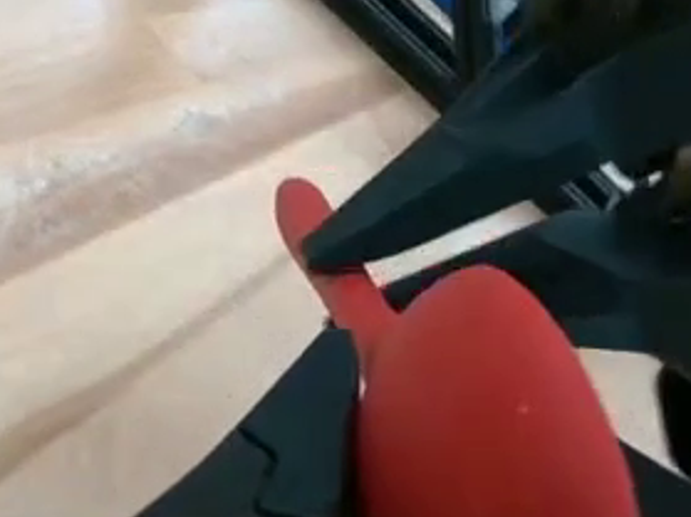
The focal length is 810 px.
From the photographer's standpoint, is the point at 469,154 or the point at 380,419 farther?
the point at 469,154

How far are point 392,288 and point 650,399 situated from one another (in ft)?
1.02

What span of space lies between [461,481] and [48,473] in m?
0.17

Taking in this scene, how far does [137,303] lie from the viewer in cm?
26.0

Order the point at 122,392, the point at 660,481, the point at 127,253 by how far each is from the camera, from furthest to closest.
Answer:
the point at 127,253
the point at 122,392
the point at 660,481

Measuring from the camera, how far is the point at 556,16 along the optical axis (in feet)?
0.52

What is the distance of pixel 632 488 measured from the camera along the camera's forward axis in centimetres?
6.5

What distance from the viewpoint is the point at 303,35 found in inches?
18.65

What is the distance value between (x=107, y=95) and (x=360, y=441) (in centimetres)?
27.8

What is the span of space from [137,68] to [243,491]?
0.31 meters

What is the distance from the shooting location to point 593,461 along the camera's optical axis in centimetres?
6.4

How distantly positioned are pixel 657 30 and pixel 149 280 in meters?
0.18

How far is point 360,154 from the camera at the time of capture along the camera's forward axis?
1.360 ft

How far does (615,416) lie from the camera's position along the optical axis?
0.39 meters

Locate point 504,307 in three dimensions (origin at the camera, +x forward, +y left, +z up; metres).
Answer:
(0.077, -0.015, -0.005)

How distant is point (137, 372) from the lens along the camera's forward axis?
242mm

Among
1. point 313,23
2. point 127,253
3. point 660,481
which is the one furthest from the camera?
point 313,23

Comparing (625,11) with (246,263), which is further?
(246,263)

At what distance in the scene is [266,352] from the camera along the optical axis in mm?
281

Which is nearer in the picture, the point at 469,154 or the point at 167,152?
the point at 469,154

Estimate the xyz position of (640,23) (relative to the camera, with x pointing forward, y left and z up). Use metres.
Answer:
(0.141, -0.052, 0.041)

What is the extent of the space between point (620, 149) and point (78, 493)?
15.6cm

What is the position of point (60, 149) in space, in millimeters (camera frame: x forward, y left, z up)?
(285, 104, 40)
